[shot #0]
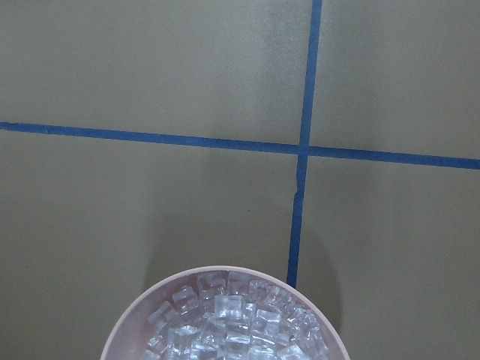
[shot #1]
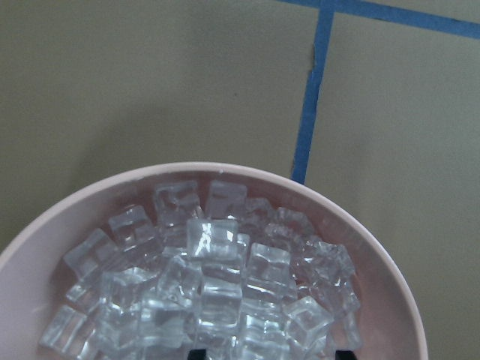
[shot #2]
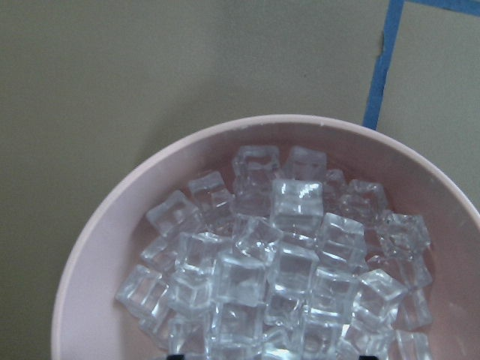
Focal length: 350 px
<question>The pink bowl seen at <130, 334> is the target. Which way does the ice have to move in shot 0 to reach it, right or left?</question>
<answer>left</answer>
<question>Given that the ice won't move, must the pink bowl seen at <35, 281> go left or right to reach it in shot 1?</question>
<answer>right</answer>
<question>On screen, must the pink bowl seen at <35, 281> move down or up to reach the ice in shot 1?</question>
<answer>up</answer>
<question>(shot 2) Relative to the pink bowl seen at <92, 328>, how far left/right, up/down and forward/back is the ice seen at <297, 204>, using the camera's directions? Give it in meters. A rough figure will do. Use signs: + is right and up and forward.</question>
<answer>[0.10, 0.06, 0.01]</answer>
